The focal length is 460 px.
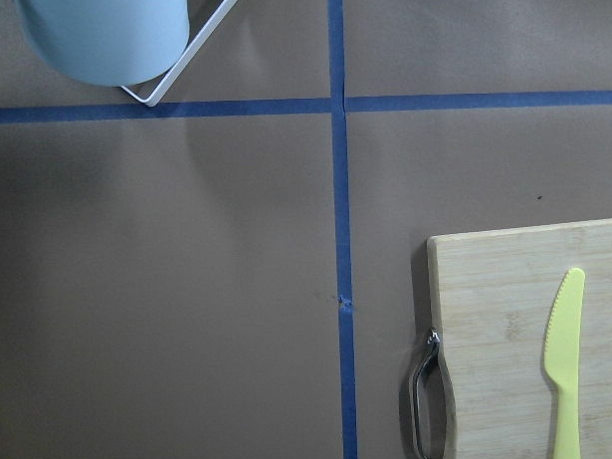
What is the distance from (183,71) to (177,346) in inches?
6.97

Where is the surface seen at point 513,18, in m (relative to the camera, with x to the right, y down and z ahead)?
(0.138, -0.140, 0.308)

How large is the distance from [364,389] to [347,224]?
0.111 m

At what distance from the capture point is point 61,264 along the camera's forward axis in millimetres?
292

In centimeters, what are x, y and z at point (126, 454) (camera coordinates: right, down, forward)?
(-11.7, 14.7, 29.9)

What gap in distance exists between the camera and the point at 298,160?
0.301 meters

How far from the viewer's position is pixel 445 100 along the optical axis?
0.307 meters

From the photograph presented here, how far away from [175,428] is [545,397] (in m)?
0.243

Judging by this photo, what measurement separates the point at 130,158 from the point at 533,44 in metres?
0.275

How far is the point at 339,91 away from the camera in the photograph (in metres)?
0.303

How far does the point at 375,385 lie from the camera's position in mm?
309

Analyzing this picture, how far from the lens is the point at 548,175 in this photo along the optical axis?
0.312 meters

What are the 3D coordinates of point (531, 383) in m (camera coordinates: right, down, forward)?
(0.147, 0.100, 0.299)

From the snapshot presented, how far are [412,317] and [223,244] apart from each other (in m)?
0.134

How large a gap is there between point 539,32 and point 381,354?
9.42 inches

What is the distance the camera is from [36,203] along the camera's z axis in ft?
0.953

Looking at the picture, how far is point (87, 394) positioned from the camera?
0.295 meters

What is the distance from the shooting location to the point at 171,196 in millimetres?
296
